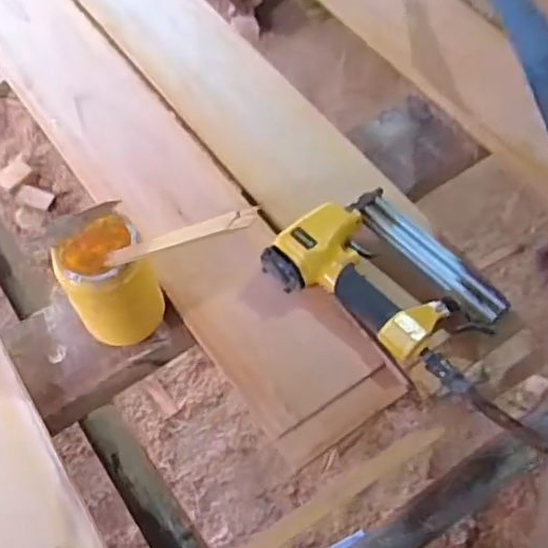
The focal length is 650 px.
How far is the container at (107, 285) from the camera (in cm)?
70.5
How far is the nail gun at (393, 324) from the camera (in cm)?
71.7
